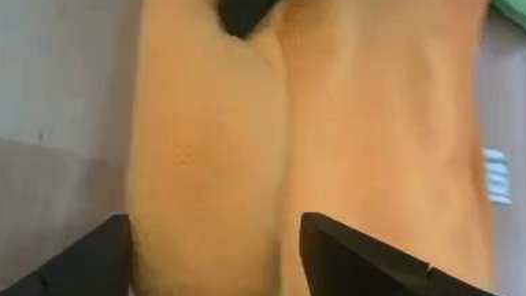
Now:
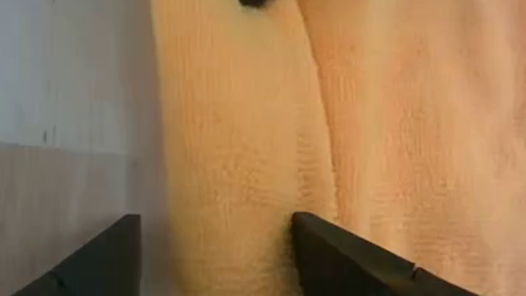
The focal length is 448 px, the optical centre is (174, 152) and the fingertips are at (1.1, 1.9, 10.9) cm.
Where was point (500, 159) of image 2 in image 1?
[436, 197]
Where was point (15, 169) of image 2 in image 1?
[11, 165]
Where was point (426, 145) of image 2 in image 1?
[375, 178]
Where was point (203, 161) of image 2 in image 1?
[181, 171]
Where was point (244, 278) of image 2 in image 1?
[210, 281]
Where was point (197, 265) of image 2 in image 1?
[169, 265]
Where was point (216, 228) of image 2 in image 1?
[187, 234]
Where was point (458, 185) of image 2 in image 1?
[398, 216]
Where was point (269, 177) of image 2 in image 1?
[239, 192]
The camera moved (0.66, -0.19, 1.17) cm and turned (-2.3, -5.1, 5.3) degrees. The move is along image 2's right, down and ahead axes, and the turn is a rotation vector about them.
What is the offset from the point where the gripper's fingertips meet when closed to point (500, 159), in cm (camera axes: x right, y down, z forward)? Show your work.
Match in image 1: (436, 197)
Lens distortion: small
Without the rotation = (436, 197) rotated by (2.3, 5.1, -5.3) degrees = (494, 153)
Disparity in x = 494 - 500 = -6 px, too small to triangulate
Estimated depth ~ 14.3 cm
Right of the camera = (x - centre x) * depth / focal length = (500 - 174) * 14.3 / 448 = 10.4 cm
Down from the camera = (y - centre y) * depth / focal length = (159 - 152) * 14.3 / 448 = 0.2 cm
Offset = (right, down, depth) - fingertips = (10.4, 0.2, 14.3) - (1.1, 1.9, 10.9) = (9.3, -1.7, 3.4) cm
Would closing now pinch that exact spot? no
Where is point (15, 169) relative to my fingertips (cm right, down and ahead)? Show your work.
Match in image 1: (11, 165)
Lens distortion: small
Without the rotation = (11, 165) rotated by (2.3, 5.1, -5.3) degrees = (56, 160)
Disparity in x = 56 - 15 = 41 px
Pixels from centre = 56 - 174 = -118 px
Depth = (focal length * move right - pixels from centre * move ahead) / disparity = (448 * 0.66 - (-118) * 1.17) / 41 = (295.68 - (-138.06)) / 41 = 433.74 / 41 = 10.6 cm
Right of the camera = (x - centre x) * depth / focal length = (15 - 174) * 10.6 / 448 = -3.8 cm
Down from the camera = (y - centre y) * depth / focal length = (169 - 152) * 10.6 / 448 = 0.4 cm
Offset = (right, down, depth) - fingertips = (-3.8, 0.4, 10.6) - (1.1, 1.9, 10.9) = (-4.9, -1.5, -0.3) cm
Would closing now pinch that exact spot? maybe
